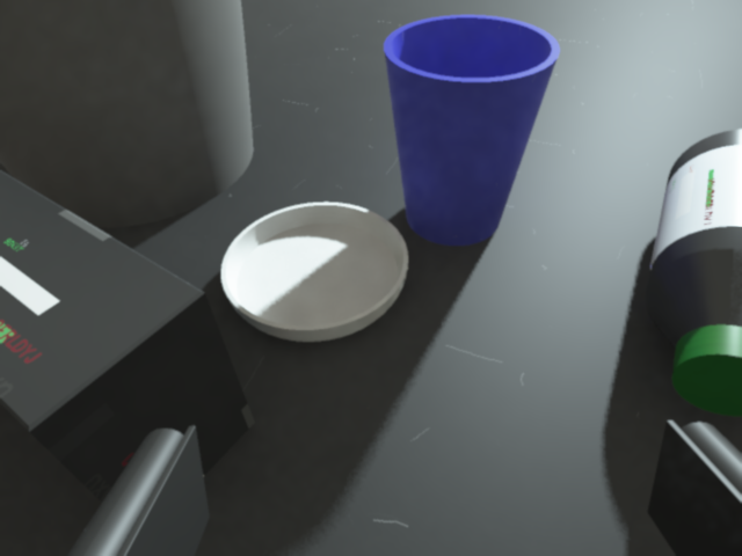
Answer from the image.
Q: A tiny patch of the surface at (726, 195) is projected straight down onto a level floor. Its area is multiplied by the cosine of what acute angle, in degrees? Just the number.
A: 24
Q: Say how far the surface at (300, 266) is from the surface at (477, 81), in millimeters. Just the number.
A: 116
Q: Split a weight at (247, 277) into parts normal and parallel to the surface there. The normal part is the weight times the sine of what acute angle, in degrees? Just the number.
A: 90
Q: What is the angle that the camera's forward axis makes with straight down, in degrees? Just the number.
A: 45
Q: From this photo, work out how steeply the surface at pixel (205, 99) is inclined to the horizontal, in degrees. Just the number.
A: 83
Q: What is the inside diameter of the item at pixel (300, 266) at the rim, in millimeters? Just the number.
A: 82
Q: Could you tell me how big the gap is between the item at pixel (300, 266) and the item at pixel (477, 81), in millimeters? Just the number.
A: 14
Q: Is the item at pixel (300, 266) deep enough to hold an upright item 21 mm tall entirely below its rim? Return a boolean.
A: false
